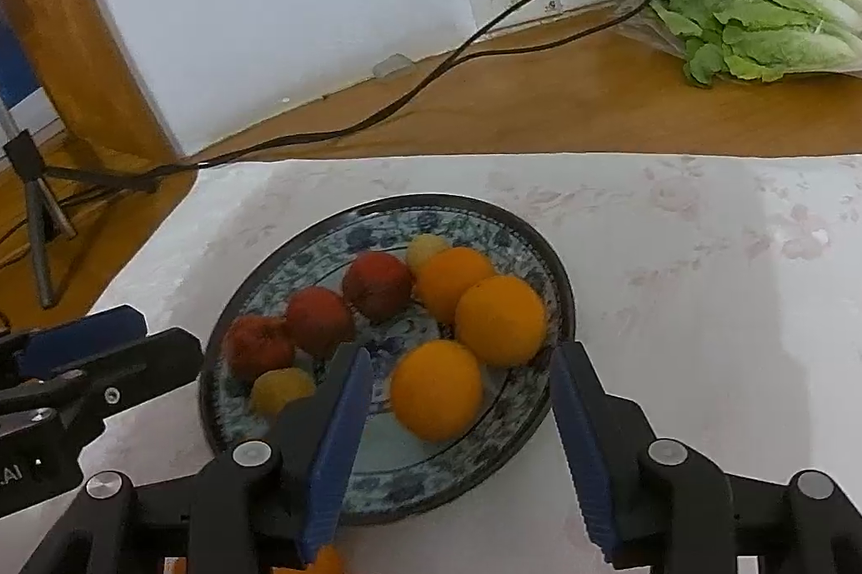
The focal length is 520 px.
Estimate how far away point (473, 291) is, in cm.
19.4
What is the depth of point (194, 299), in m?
0.286
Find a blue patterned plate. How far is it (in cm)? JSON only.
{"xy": [400, 474], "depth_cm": 17.5}
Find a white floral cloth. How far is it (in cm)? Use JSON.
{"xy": [859, 320], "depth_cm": 17.0}
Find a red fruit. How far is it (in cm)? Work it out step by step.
Location: (377, 282)
Endpoints: (353, 262), (405, 306)
Span in pixels = sqrt((405 - 353)**2 + (306 - 262)**2) = 68 px
Actual span ~ 3.1 cm
Depth = focal length * actual span / span in pixels = 520 * 3.1 / 68 = 23.7 cm
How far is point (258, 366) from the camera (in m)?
0.203
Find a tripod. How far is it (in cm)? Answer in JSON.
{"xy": [47, 218], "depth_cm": 38.3}
